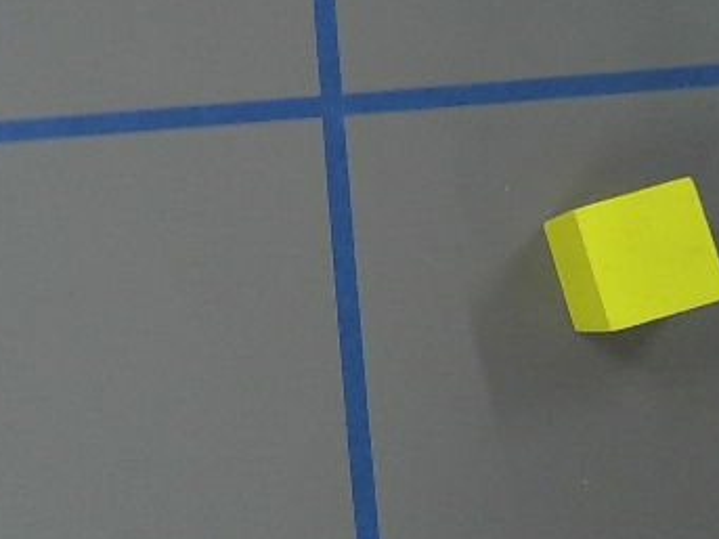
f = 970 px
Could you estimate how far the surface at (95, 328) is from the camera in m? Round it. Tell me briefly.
Depth: 0.43 m.
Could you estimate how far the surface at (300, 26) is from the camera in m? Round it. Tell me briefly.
Depth: 0.44 m.
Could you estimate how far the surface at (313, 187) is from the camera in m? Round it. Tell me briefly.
Depth: 0.44 m.
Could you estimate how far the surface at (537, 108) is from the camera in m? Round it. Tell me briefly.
Depth: 0.45 m.
